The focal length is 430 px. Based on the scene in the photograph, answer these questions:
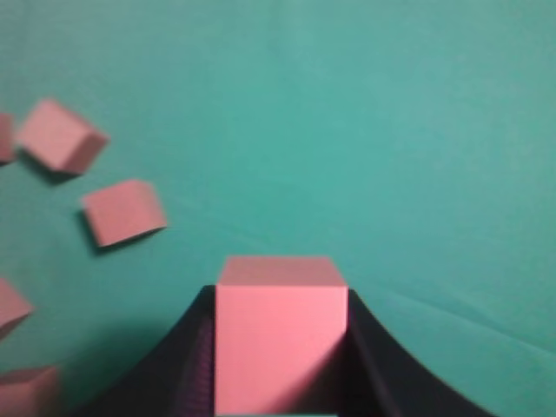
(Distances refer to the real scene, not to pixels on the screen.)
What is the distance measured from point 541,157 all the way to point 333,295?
232 millimetres

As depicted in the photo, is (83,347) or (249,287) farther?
(83,347)

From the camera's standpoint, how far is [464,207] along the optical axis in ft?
0.869

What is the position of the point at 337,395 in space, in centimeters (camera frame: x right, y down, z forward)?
(1.3, 4.6, 9.7)

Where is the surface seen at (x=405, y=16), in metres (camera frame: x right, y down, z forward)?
(0.079, -0.112, 0.272)

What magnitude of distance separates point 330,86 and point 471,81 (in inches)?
3.47

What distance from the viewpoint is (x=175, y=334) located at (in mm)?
89

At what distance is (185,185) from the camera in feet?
0.875

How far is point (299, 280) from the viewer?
0.331 feet

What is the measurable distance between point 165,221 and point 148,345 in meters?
0.076

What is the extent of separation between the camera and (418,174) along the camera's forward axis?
266 mm

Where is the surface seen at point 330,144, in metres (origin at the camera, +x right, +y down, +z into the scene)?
(0.032, -0.030, 0.268)

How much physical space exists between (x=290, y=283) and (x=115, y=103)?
0.701 feet

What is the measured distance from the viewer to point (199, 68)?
0.269 m

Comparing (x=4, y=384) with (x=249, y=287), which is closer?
(x=249, y=287)

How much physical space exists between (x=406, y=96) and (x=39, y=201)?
0.776 feet

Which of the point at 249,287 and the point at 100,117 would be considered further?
the point at 100,117

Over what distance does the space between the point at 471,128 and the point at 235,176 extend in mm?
150

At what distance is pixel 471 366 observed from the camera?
0.261 m

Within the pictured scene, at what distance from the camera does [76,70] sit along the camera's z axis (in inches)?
10.58

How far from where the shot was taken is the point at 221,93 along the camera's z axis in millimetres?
269
